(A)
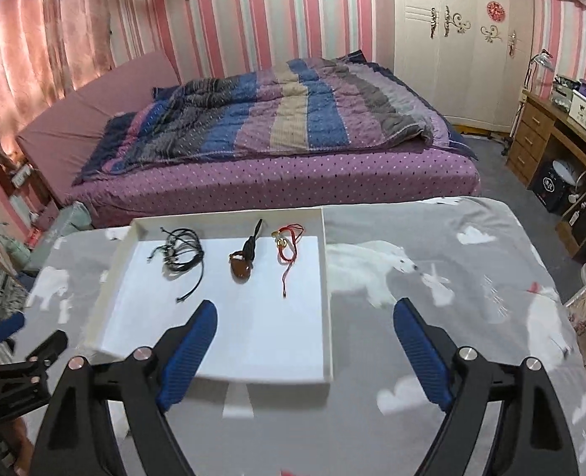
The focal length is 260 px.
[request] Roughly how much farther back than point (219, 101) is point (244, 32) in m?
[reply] ~0.55 m
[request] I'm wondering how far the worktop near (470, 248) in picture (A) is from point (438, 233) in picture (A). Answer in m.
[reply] ~0.06 m
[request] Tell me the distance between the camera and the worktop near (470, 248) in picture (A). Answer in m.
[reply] ~0.33 m
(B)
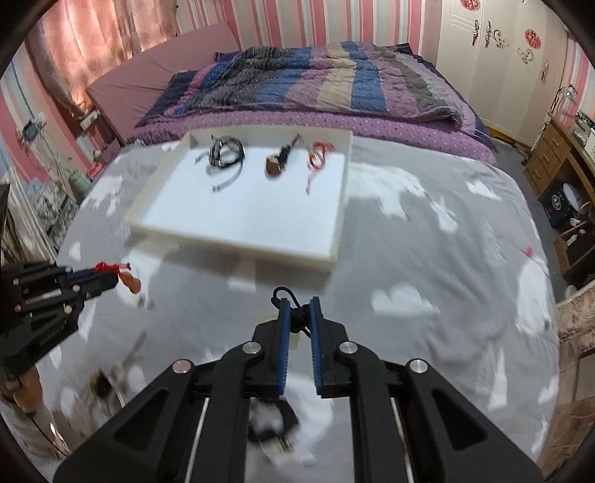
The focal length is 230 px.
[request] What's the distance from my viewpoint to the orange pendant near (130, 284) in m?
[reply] ~0.17 m
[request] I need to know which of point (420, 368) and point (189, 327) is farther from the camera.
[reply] point (189, 327)
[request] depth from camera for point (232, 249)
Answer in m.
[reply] ~0.27 m
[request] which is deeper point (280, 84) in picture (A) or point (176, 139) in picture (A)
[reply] point (280, 84) in picture (A)
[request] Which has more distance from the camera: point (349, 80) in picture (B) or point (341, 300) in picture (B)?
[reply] point (349, 80) in picture (B)
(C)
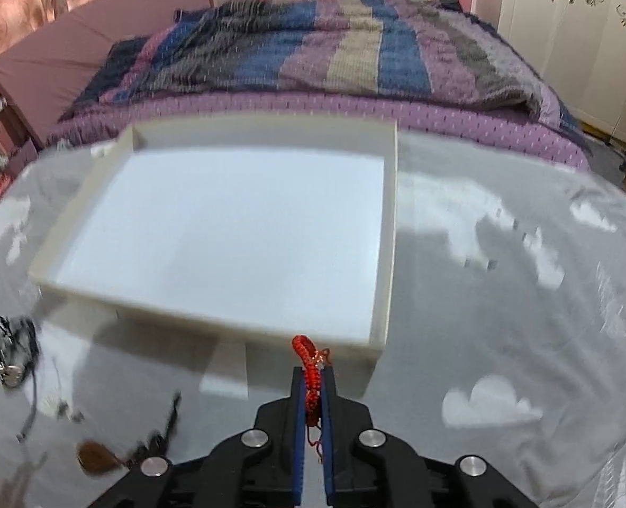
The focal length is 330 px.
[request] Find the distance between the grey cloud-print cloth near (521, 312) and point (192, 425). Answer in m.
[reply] ~0.26 m
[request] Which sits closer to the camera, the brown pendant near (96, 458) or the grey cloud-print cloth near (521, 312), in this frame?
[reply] the brown pendant
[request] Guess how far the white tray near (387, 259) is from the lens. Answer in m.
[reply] ~0.23 m
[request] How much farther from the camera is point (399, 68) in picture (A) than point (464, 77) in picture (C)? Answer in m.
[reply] 0.82 m
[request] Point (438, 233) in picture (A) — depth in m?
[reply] ~0.36 m
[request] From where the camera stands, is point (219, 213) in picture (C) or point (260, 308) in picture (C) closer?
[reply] point (260, 308) in picture (C)
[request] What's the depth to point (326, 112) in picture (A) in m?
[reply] ~1.16 m
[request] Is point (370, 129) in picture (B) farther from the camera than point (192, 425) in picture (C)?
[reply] yes
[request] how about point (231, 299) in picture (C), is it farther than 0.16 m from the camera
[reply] yes
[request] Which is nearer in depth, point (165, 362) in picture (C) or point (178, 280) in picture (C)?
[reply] point (165, 362) in picture (C)
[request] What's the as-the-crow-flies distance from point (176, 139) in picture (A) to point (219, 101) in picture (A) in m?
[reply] ~0.46 m
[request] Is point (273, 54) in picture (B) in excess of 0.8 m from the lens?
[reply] yes
